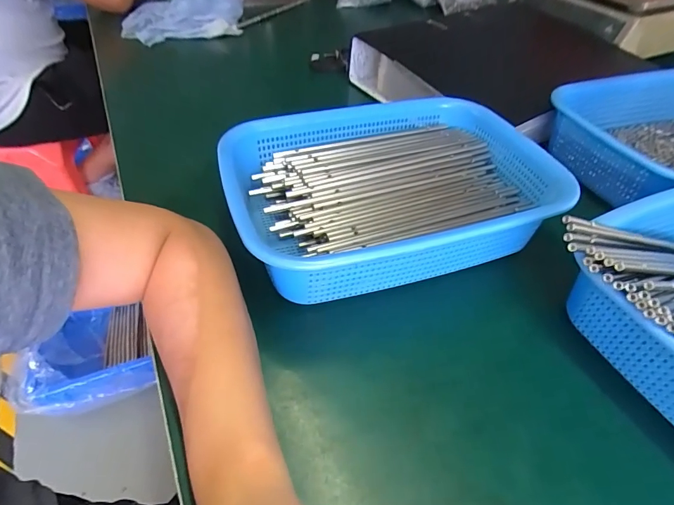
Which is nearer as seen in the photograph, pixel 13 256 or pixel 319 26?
pixel 13 256

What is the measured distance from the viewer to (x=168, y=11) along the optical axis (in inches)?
26.92

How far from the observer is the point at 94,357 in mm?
1030

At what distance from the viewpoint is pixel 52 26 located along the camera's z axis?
819 millimetres

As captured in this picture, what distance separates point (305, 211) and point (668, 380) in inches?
11.48

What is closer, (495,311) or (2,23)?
(495,311)

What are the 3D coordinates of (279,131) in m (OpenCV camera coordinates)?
(-0.057, -0.120, 0.402)

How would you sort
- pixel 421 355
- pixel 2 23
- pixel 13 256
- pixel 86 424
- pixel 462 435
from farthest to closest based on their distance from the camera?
pixel 86 424 > pixel 2 23 > pixel 421 355 > pixel 462 435 > pixel 13 256

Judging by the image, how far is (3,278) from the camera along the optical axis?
0.188 metres

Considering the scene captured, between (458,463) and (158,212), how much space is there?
0.264 meters

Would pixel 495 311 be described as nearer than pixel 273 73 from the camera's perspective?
Yes

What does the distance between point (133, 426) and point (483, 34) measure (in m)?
1.090

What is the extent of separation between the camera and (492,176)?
418 millimetres

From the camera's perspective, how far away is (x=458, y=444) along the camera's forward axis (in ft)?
0.870

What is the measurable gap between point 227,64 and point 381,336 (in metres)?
0.641

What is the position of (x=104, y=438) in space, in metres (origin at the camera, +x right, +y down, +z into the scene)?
(-0.538, 0.431, 0.940)

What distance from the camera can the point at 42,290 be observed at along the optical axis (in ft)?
0.666

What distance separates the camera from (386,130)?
45.0 centimetres

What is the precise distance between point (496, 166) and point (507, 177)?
1.7 centimetres

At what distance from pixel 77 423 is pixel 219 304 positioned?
913mm

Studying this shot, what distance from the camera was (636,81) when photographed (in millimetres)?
502

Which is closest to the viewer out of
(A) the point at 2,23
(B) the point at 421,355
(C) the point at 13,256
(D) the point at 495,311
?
(C) the point at 13,256

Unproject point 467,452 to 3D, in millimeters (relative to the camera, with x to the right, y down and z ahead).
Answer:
(84, 129, 261)
